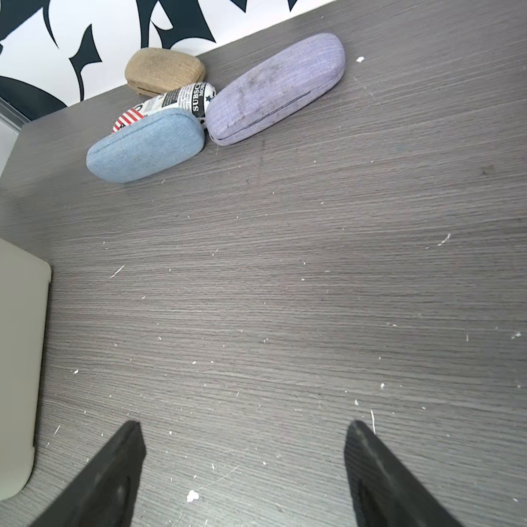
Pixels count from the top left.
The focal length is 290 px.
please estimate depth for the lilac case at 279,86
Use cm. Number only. 30.3
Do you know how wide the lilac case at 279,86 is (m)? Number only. 0.061
